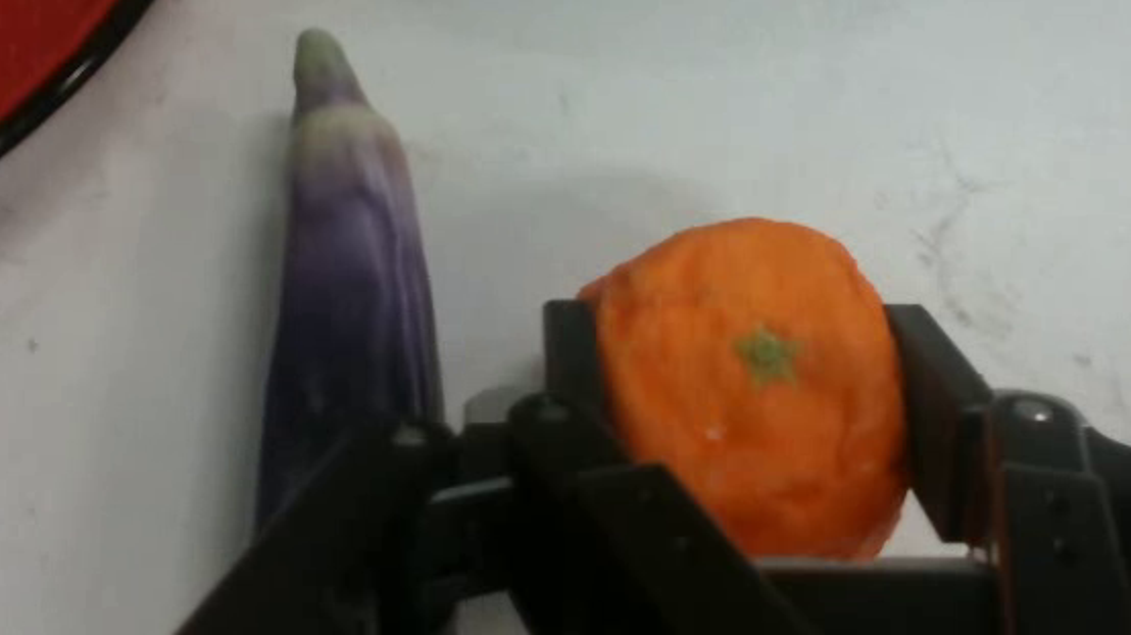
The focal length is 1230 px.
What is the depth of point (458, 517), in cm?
12.9
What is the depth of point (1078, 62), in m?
0.252
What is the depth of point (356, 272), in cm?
19.1
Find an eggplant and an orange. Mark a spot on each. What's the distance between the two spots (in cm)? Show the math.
Eggplant: pixel (350, 268), depth ≈ 19.2 cm
Orange: pixel (754, 380), depth ≈ 15.6 cm
Difference in the image plane ≈ 5.7 cm
Depth difference = 19.2 - 15.6 = 3.6 cm
Total distance = √(difference in the image plane² + depth difference²) = √(5.7² + 3.6²) = 6.7 cm
